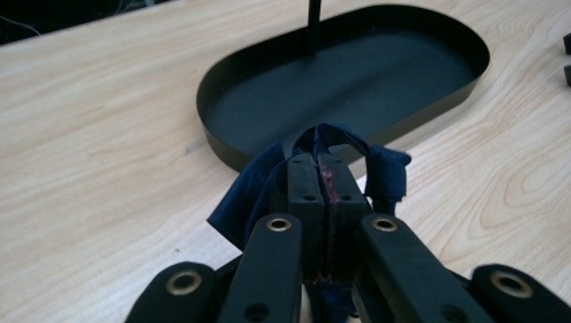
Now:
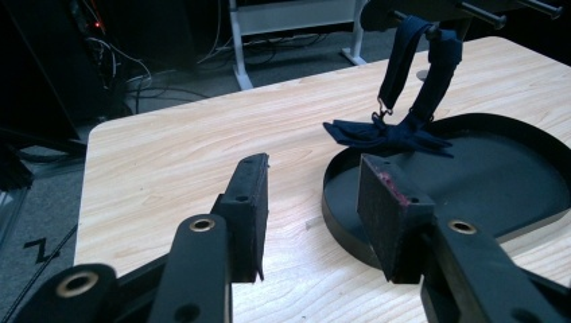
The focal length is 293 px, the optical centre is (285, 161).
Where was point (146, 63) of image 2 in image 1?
[38, 28]
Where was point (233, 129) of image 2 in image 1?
[100, 60]
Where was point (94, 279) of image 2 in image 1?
on the gripper
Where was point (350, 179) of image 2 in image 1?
[240, 93]
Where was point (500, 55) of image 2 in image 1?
out of view
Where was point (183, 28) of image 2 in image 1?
out of view
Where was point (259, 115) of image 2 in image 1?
[134, 40]
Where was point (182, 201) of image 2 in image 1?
[24, 147]
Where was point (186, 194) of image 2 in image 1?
[31, 139]
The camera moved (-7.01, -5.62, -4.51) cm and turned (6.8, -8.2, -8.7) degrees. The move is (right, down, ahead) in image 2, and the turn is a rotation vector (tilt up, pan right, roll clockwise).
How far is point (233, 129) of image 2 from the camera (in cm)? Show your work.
Same point in image 1: (100, 60)
Lens distortion: small
With the camera's turn undone = (100, 60) rotated by (-6.8, 8.2, 8.7) degrees = (172, 82)
Disparity in x = 172 - 233 = -61 px
Pixels from centre = 172 - 285 = -113 px
Depth = (focal length * move right - pixels from centre * move ahead) / disparity = (293 * (-7.01) - (-113) * (-4.51)) / (-61) = (-2053.93 - 509.63) / (-61) = -2563.56 / (-61) = 42.0 cm
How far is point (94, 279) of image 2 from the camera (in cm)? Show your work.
Same point in image 1: it moves with the camera, so can't triangulate
Estimated depth ≈ 5.5 cm
